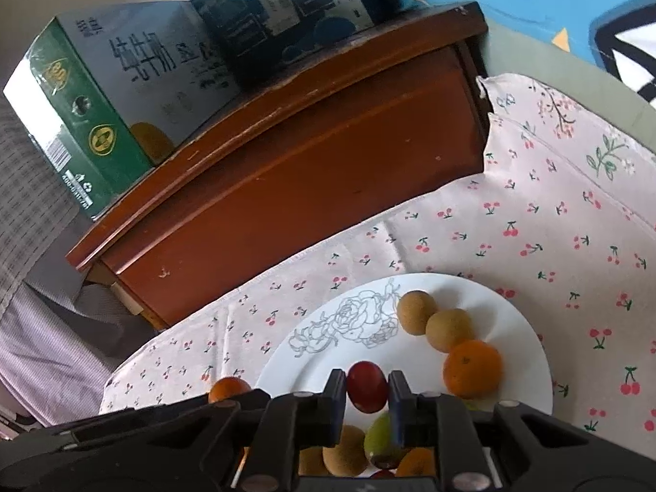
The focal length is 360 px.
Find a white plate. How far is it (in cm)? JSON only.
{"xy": [354, 327], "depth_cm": 26.7}
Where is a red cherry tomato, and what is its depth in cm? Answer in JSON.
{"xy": [368, 388], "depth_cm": 13.3}
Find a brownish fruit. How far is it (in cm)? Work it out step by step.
Pixel: (448, 327)
Endpoints: (428, 340), (469, 317)
Size in pixels = √((469 − 428)² + (340 − 317)²) = 47 px
Physical size ≈ 2.9 cm
Depth = focal length × physical size ÷ size in pixels = 360 × 2.9 ÷ 47 = 22.2 cm
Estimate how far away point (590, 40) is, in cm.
12.3
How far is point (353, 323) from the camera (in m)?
0.269
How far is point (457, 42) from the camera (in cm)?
24.9
